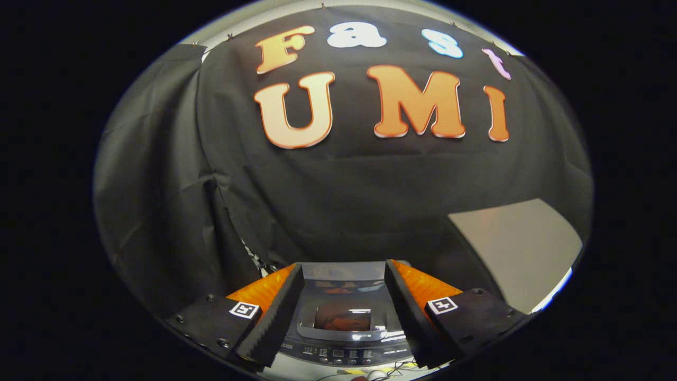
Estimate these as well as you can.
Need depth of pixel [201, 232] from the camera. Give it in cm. 53.8 centimeters
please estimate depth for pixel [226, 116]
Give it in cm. 57.0 centimeters
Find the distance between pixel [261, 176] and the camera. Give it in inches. 28.1 inches
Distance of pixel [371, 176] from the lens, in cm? 65.4 centimeters
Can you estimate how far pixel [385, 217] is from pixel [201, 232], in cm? 80.9 centimeters
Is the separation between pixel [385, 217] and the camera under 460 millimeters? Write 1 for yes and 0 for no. 0
